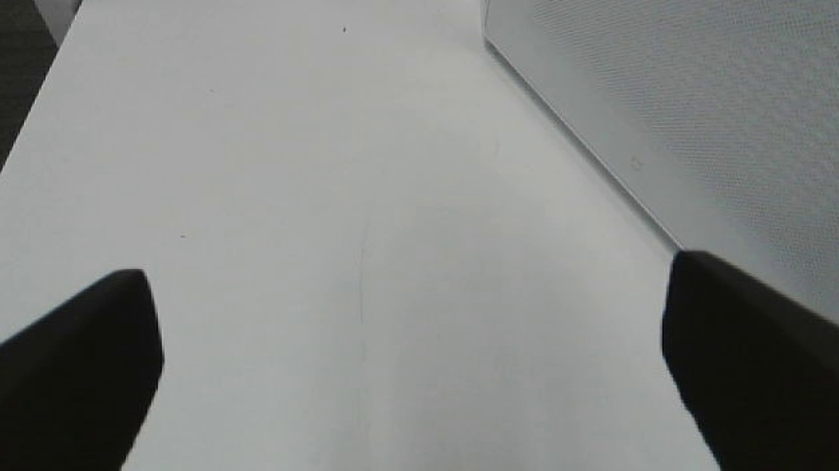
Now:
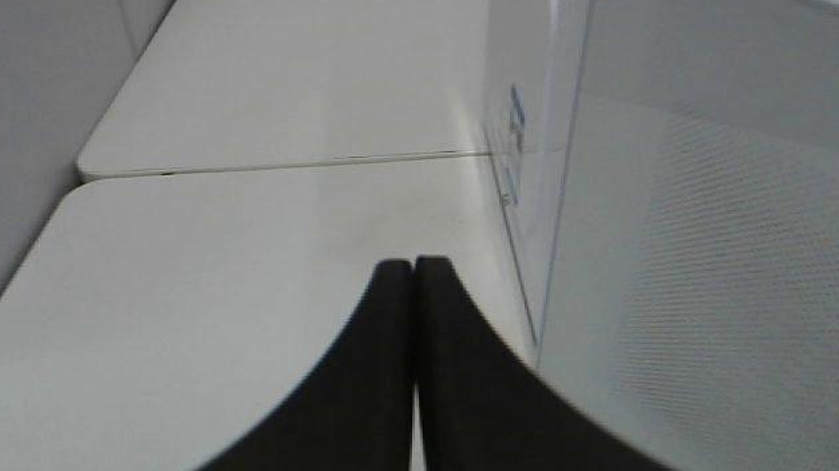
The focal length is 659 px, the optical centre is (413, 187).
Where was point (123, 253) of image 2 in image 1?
out of view
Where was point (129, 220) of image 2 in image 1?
out of view
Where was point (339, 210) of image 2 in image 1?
out of view
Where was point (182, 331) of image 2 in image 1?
out of view
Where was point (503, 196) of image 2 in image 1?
out of view
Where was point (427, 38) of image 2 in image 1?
out of view
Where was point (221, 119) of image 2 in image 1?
out of view
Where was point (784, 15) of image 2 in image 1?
out of view
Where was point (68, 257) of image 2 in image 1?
out of view
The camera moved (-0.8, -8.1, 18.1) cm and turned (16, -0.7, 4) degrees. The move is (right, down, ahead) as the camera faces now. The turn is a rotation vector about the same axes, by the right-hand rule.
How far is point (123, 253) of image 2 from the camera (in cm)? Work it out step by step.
Same point in image 1: out of view, so can't triangulate
Depth by eye ≈ 49.5 cm
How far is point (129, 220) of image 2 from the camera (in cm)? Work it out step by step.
Same point in image 1: out of view, so can't triangulate
Depth by eye ≈ 52.8 cm
